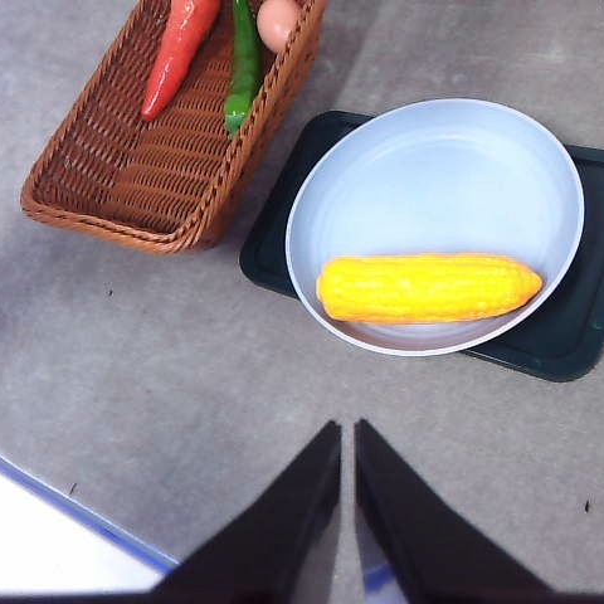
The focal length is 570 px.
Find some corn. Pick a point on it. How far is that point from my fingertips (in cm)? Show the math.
Where the fingertips would meet: pixel (349, 436), depth ≈ 12.3 cm
Corn: pixel (429, 286), depth ≈ 34.0 cm
Ahead = object depth - fingertip depth = 34.0 - 12.3 = 21.7 cm
Right of the fingertips ≈ 5.0 cm
Down from the fingertips ≈ -3.8 cm
Total distance = √(ahead² + right² + down²) = √(21.7² + 5.0² + (-3.8)²) = 22.6 cm
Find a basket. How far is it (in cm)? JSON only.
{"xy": [140, 171], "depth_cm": 51.4}
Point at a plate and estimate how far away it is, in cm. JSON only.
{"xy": [437, 162], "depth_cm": 42.2}
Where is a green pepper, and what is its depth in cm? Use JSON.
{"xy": [239, 69], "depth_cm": 48.2}
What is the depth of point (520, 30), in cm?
45.7
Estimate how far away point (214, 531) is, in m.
0.370
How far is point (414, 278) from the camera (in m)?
0.343
